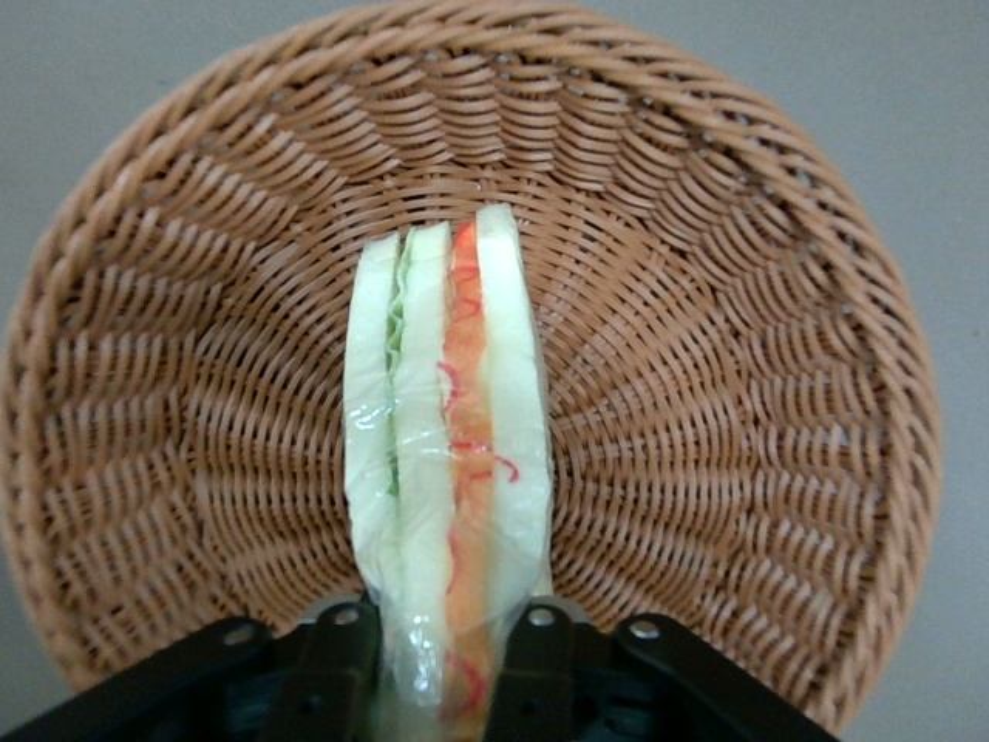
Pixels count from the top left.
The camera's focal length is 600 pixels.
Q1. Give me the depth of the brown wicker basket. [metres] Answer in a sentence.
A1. From the viewpoint of this photo, the brown wicker basket is 0.222 meters away.

